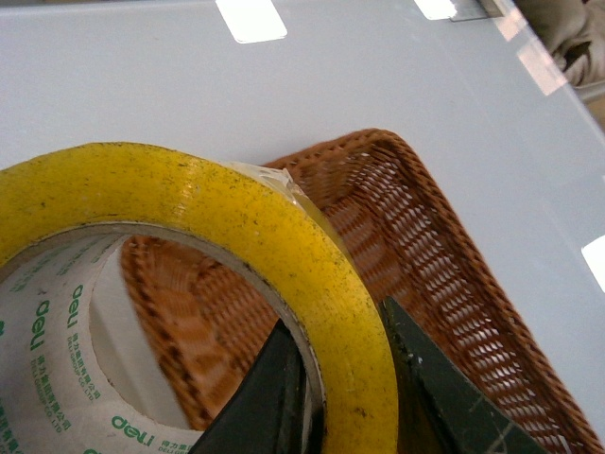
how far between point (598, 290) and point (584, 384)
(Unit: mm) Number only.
129
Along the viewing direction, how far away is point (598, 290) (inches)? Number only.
17.8
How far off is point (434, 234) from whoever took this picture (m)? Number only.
0.325
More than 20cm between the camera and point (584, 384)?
yes
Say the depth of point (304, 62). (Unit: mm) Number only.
427
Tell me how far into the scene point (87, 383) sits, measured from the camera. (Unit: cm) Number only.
11.1
